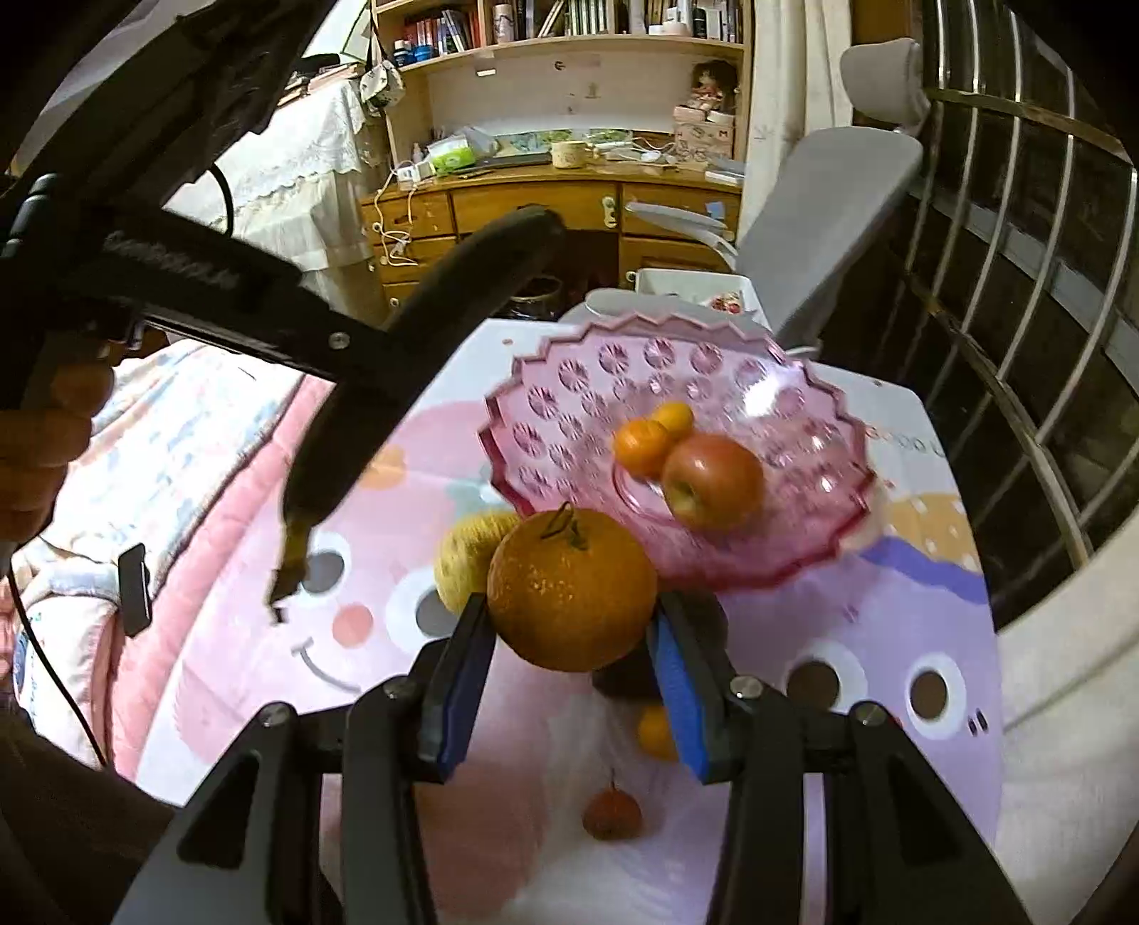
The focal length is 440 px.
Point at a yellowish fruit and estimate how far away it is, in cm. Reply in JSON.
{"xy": [463, 561], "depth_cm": 23.2}
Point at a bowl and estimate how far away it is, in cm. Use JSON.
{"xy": [569, 384], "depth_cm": 35.4}
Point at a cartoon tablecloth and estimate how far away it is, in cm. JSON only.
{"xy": [889, 640], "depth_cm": 23.2}
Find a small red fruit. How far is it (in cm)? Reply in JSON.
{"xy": [611, 814], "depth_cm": 16.9}
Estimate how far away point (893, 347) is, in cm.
63.8
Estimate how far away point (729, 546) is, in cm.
26.6
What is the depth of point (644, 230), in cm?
102.1
